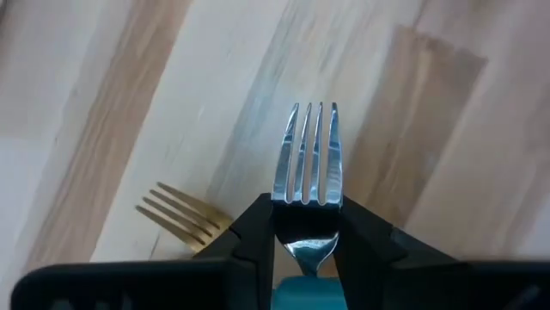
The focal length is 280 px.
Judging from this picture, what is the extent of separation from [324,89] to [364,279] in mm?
80

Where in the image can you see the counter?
[430,129]

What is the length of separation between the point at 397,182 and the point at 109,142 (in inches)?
5.47

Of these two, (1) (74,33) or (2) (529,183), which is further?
(1) (74,33)

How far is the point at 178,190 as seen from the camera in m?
0.135

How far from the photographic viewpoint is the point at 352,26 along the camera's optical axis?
120 mm

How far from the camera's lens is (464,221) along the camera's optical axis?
0.378 ft

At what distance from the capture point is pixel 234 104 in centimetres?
12.9

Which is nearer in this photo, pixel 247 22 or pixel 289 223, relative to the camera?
pixel 289 223

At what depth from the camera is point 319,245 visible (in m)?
0.090

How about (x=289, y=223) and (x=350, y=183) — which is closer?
(x=289, y=223)

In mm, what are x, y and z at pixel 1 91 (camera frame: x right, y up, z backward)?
(-148, 35, -148)

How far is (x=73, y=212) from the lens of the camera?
144 mm

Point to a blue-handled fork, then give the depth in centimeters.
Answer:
(298, 182), 9.2 centimeters

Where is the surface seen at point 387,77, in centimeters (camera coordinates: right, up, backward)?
(4.7, 3.4, -11.8)

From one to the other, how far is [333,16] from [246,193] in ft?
0.287

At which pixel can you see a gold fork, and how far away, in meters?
(180, 219), 0.134 meters

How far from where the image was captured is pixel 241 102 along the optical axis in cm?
12.9

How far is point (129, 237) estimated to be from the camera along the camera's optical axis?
139mm

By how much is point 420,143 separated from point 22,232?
0.676ft
